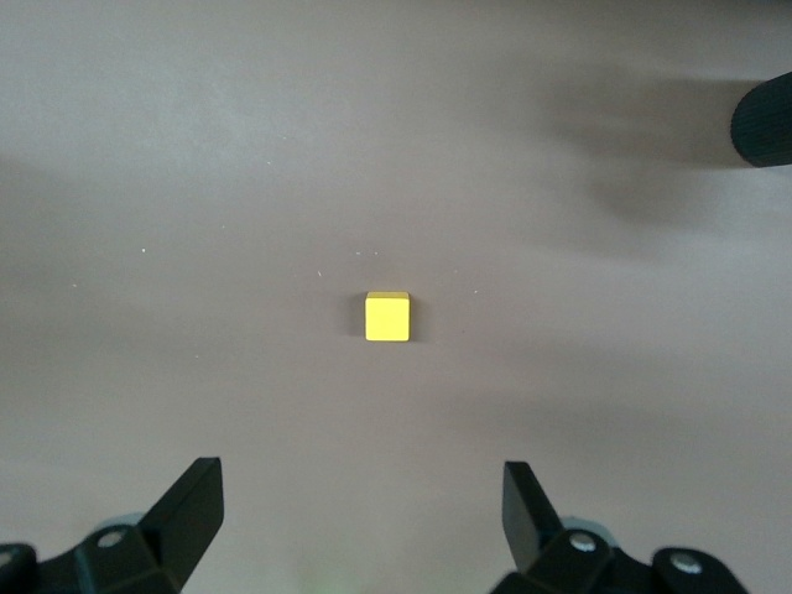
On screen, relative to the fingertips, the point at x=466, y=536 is lower.
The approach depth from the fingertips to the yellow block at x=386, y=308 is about 38.6 centimeters.
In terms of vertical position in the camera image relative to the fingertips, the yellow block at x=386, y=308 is further up.
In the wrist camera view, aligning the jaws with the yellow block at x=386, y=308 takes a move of 0.0 centimeters right and 0.4 centimeters up.
